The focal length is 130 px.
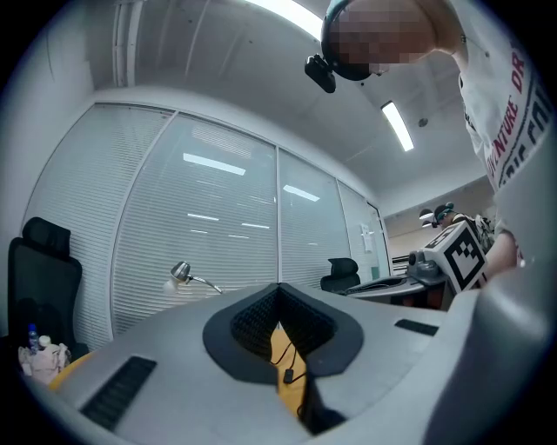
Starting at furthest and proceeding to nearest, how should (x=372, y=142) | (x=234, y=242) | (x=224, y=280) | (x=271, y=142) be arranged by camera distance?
(x=372, y=142) → (x=271, y=142) → (x=234, y=242) → (x=224, y=280)

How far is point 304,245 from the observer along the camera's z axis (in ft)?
3.732

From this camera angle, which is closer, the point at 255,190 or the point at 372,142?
the point at 255,190

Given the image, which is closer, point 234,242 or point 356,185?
point 234,242

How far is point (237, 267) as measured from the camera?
0.787m

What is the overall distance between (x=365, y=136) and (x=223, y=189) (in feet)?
9.397

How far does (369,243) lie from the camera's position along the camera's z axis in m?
1.970

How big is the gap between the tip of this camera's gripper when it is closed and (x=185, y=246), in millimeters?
771

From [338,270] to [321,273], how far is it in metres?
0.226

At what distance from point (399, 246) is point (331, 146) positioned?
326.4cm

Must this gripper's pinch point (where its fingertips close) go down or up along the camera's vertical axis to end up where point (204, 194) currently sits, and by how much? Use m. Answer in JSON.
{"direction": "up", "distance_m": 0.227}

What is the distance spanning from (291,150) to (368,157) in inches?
88.94

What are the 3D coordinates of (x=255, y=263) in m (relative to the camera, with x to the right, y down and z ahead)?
(-0.155, 0.294, 0.857)

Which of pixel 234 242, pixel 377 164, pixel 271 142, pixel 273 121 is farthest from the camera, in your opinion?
pixel 377 164

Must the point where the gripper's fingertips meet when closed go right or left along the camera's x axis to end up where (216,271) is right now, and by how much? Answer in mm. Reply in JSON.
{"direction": "left", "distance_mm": 377}

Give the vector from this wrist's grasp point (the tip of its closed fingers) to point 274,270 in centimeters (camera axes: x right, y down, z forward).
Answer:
(-3.5, 31.4, 80.9)

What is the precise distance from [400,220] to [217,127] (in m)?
4.427

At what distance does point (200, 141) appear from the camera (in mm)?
852

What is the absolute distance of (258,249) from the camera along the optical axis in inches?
35.43

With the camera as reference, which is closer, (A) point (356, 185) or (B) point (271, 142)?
(B) point (271, 142)

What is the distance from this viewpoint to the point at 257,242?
907 mm

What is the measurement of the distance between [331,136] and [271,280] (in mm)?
2687

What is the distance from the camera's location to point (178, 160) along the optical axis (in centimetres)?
73.3

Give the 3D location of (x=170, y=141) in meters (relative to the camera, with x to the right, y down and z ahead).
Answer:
(-0.796, -0.587, 0.714)

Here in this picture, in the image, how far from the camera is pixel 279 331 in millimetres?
595

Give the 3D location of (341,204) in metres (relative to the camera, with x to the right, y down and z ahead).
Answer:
(0.887, -0.223, 1.724)

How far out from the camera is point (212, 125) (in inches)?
37.20
